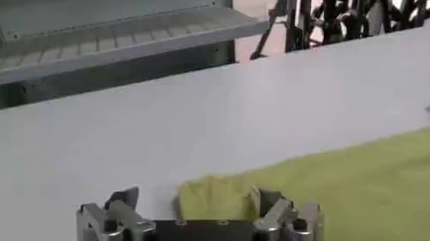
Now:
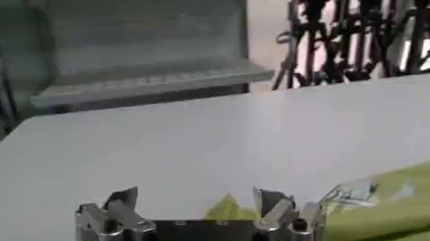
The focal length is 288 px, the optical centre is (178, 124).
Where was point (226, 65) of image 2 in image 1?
[209, 17]
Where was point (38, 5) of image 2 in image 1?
out of view
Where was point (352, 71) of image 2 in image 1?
[350, 15]
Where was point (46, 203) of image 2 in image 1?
out of view
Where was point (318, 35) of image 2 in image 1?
out of view
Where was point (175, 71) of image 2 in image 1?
[148, 28]
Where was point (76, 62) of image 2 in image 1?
[22, 24]
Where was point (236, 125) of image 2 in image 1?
[260, 118]
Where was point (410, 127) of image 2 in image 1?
out of view
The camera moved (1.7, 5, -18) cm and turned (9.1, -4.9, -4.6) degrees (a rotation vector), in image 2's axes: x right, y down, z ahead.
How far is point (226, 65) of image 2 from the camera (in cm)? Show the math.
In image 1: (209, 17)
Lens distortion: small
Corrected for the turn = (209, 17) rotated by (-9.1, 4.9, 4.6) degrees = (239, 69)
Disparity in x = 239 − 226 = 13 px
Pixels from centre = 239 − 178 = 61 px
Depth = (focal length × move right − pixels from centre × move ahead) ÷ disparity = (288 × 1.7 − 61 × (-18)) ÷ 13 = (489.6 − (-1098)) ÷ 13 = 1587.6 ÷ 13 = 122.1 cm
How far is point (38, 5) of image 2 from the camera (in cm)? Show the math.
In image 1: out of view, so can't triangulate
Depth ≈ 119.1 cm
